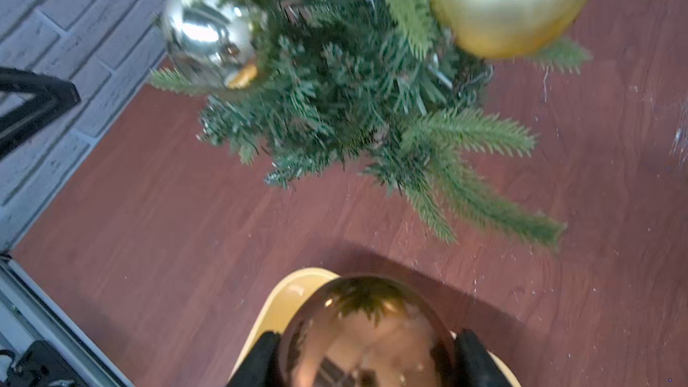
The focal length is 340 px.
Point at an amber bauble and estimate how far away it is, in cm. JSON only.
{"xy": [364, 383], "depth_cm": 6.7}
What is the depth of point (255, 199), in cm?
45.7
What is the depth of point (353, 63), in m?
0.17
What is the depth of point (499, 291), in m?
0.35
